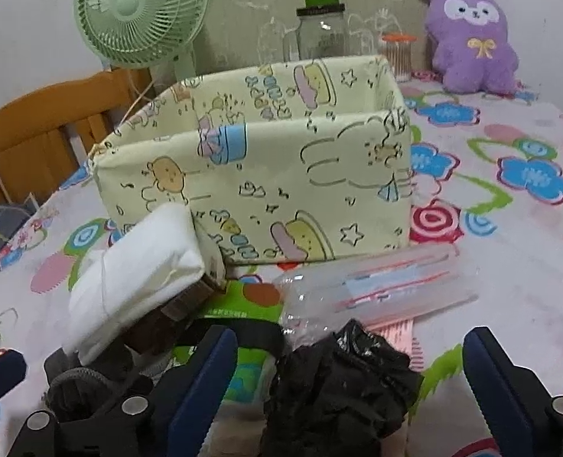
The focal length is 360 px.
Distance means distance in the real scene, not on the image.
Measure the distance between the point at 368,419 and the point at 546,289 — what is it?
14.4 cm

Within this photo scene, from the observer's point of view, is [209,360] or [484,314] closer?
[209,360]

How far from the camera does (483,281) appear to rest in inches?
7.38

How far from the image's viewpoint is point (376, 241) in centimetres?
21.1

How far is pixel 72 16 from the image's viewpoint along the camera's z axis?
0.613m

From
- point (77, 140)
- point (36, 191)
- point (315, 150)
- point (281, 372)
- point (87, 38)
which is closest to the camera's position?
point (281, 372)

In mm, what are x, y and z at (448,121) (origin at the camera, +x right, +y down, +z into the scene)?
(189, -126, 377)

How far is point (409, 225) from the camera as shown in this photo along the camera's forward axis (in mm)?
202

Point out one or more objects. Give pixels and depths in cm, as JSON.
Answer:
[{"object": "fabric box", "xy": [257, 180], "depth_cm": 19.7}]

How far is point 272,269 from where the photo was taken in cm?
23.5

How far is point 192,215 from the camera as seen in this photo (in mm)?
219

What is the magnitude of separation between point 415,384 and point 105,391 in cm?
14.0

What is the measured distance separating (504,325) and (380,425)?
101mm

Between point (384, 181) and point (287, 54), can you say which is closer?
point (384, 181)

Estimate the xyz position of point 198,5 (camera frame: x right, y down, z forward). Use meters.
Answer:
(-0.126, -0.300, 0.420)

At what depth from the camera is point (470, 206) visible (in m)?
0.246

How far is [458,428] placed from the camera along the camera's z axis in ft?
0.414

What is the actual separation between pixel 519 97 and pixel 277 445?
54.9cm
